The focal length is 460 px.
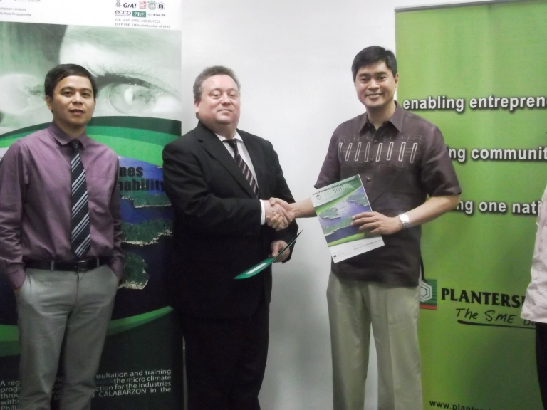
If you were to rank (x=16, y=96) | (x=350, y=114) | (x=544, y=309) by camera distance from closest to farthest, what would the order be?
(x=544, y=309) → (x=16, y=96) → (x=350, y=114)

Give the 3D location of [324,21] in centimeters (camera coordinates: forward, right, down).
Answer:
(277, 31, -110)

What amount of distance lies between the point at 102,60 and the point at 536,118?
215 centimetres

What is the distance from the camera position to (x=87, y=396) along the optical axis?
2173 mm

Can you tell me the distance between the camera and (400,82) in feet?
8.03

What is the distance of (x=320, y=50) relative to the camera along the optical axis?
2789 mm

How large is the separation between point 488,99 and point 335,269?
1.16m

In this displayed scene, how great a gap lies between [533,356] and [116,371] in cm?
214

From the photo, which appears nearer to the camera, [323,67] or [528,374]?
[528,374]

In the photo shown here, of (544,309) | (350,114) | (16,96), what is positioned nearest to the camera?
(544,309)

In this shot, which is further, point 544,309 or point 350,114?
point 350,114

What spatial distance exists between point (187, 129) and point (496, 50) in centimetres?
175

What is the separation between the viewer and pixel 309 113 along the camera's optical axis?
2828mm

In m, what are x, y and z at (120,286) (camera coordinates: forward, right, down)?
(2.38, -0.78, 0.42)

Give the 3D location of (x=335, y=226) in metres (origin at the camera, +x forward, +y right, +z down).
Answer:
(2.04, 0.27, 0.10)

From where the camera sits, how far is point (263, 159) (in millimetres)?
2305

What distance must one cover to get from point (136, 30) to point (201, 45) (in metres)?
0.56

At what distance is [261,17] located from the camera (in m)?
2.80

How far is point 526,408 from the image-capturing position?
2.37 meters

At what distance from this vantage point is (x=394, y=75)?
2.09m

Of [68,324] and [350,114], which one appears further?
[350,114]

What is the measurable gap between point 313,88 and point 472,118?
0.95 m

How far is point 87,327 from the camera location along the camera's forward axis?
2107 mm
